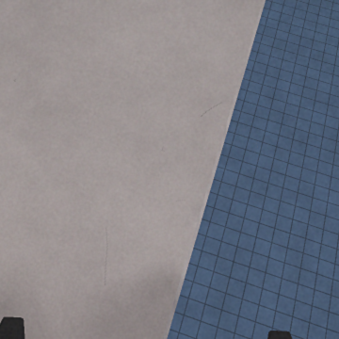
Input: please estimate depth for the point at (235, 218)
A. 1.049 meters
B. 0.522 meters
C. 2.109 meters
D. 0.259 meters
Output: A. 1.049 meters
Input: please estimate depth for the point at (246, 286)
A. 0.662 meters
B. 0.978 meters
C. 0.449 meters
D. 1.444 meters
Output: B. 0.978 meters
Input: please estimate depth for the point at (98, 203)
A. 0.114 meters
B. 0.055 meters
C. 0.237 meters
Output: C. 0.237 meters
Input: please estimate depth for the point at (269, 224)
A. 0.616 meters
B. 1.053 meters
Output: B. 1.053 meters
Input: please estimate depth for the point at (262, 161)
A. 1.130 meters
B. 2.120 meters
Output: A. 1.130 meters
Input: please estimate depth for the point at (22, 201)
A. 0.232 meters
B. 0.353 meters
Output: A. 0.232 meters
